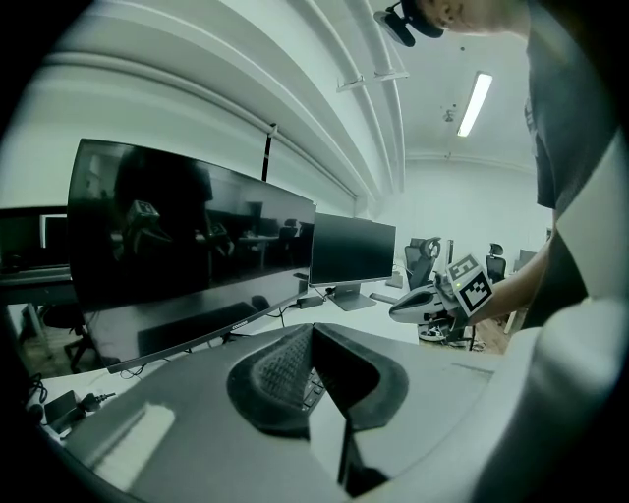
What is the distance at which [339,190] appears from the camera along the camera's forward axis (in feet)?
5.799

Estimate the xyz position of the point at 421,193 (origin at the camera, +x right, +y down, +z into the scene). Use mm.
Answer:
(2177, -1192, 2536)

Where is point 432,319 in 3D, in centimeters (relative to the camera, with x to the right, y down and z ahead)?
(22.4, 13.0, 22.2)

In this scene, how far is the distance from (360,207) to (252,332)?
7.487 feet

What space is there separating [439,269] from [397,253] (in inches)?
37.57

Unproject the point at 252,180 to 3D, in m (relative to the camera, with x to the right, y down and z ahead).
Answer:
(-0.142, -0.162, 0.305)

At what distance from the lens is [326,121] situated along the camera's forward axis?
3.030ft

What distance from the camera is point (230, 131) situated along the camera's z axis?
1.909 feet

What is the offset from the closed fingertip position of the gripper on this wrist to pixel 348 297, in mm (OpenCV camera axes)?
(184, 207, 697)

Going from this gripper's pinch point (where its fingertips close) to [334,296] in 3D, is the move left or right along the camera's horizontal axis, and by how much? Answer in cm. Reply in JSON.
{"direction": "right", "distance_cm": 10.3}

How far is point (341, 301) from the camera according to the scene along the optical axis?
754mm

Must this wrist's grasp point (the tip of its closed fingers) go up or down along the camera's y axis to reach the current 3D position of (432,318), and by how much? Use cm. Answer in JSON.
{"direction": "down", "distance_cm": 7.5}

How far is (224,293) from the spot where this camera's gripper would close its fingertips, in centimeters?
27.4

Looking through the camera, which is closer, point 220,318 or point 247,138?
point 220,318

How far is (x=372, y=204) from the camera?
264.2cm

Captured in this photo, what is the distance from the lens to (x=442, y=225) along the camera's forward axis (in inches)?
94.56

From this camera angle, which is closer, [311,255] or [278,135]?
[311,255]

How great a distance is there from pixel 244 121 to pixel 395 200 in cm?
302.6

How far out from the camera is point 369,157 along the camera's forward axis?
1642mm

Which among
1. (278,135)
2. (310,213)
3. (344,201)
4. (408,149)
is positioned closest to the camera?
(310,213)

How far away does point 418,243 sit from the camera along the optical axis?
2386 millimetres

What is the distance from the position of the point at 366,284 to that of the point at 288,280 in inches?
30.10

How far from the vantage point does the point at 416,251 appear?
2289 mm

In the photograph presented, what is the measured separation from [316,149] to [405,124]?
1.798m

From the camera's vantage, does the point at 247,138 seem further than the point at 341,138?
No

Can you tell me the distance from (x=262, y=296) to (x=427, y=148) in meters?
3.447

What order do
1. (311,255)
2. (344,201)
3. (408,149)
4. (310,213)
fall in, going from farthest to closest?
(408,149) > (344,201) > (311,255) > (310,213)
